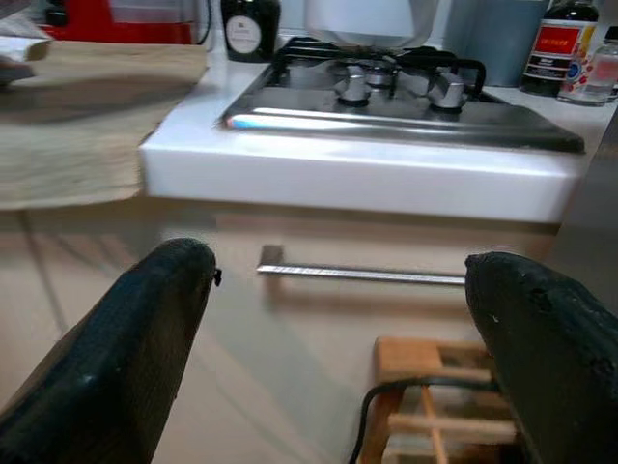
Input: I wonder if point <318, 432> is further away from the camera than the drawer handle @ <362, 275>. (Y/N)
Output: Y.
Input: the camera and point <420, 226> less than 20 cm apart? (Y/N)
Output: N.
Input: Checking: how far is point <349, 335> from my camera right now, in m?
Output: Roughly 0.344 m.
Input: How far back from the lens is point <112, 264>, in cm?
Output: Roughly 31.6 cm.
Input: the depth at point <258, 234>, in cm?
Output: Roughly 29.7 cm.
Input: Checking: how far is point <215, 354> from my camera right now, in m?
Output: Roughly 0.364 m.
